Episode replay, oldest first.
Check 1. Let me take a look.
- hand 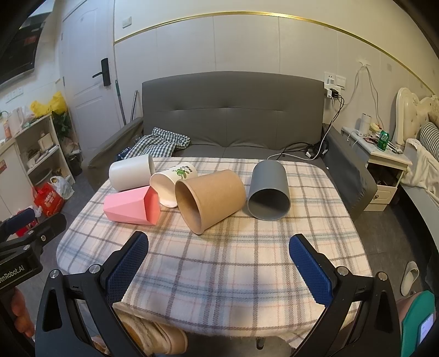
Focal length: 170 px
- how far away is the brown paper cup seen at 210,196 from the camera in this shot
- 227 mm.
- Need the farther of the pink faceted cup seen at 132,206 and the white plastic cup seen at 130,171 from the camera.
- The white plastic cup.
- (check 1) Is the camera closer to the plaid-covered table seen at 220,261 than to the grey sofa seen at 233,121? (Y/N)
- Y.
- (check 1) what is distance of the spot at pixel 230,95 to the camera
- 861 mm.
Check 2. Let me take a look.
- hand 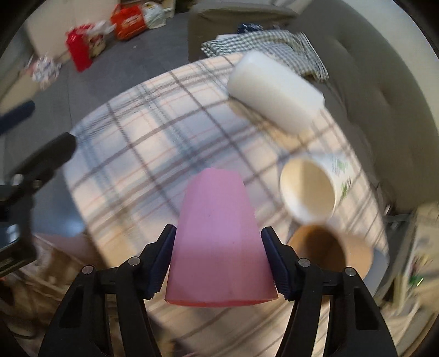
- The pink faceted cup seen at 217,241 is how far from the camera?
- 85 mm.
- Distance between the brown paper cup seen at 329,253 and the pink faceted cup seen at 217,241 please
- 191 mm.
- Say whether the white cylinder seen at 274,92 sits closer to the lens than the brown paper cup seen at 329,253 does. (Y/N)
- Y.
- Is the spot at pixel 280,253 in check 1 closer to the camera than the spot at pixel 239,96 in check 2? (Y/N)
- N.
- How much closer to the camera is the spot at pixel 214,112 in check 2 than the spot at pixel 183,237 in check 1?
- 70 mm.
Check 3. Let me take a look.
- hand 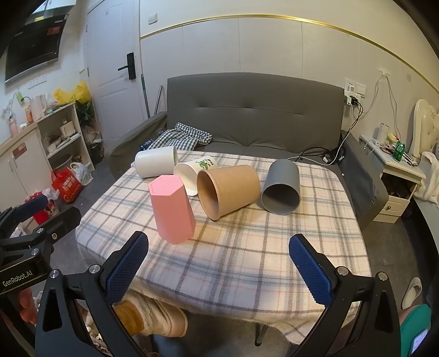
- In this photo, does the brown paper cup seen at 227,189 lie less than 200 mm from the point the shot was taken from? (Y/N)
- N.
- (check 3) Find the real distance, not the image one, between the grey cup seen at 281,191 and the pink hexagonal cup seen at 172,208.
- 230 mm.
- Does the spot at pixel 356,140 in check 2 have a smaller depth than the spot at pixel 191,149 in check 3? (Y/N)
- Y.
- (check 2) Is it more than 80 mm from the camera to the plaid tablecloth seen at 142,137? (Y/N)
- Y.
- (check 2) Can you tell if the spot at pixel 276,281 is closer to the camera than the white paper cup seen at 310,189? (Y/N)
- Y.
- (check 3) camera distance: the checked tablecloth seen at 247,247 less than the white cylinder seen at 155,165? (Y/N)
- Y.
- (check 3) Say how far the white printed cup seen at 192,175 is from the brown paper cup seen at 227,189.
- 106 mm.
